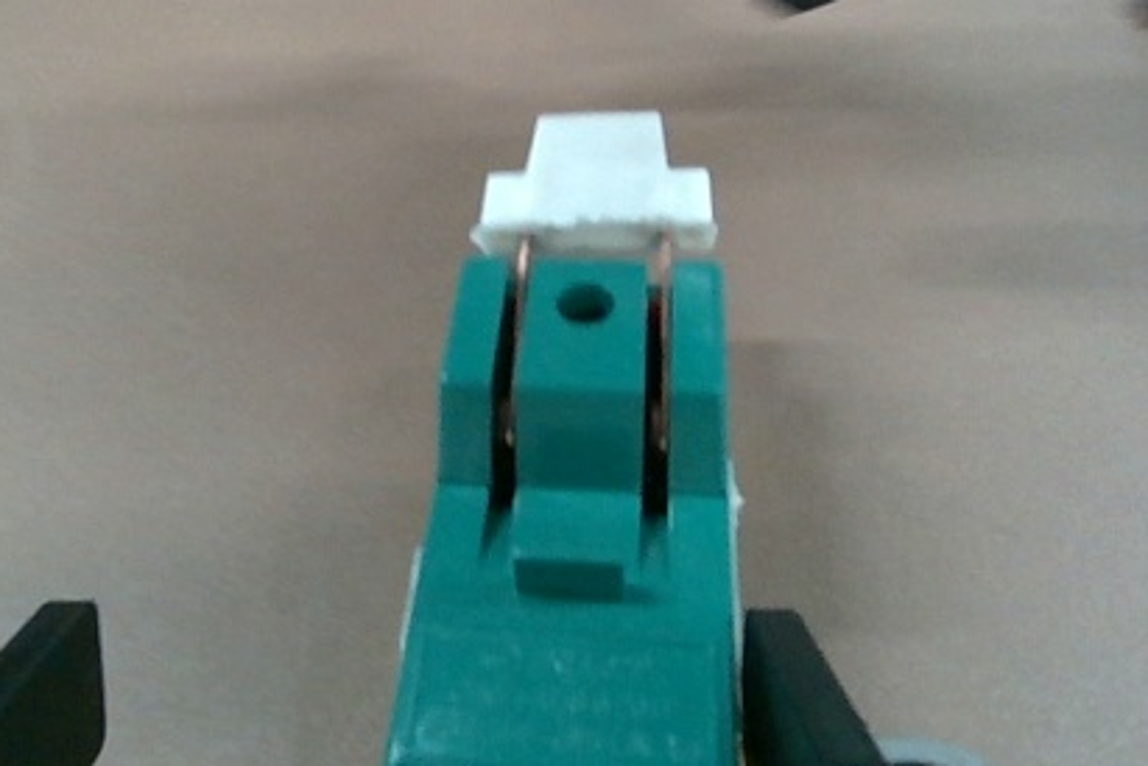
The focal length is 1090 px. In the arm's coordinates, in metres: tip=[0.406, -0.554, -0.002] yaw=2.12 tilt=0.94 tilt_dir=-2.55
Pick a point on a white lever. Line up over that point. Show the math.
White lever: at (601, 174)
Going straight down, the gripper lands at: (418, 667)
Offset right in the picture ≈ 0.034 m
Offset up in the picture ≈ 0.065 m
Picture right, in the arm's axes = (cos(yaw), sin(yaw)) = (cos(2.12), sin(2.12)) = (-0.522, 0.853)
Picture up, in the arm's axes = (-sin(yaw), cos(yaw)) = (-0.853, -0.522)
Move = offset right · picture right + offset up · picture up = 0.034 · (-0.522, 0.853) + 0.065 · (-0.853, -0.522) = (-0.073, -0.005) m
New position = tip + move = (0.406, -0.554) + (-0.073, -0.005) = (0.333, -0.559) m
Distance to move = √((-0.073)² + (-0.005)²) = 0.073 m
Lined up to begin with (within 0.02 m)? 0.073 ≥ 0.02, so no
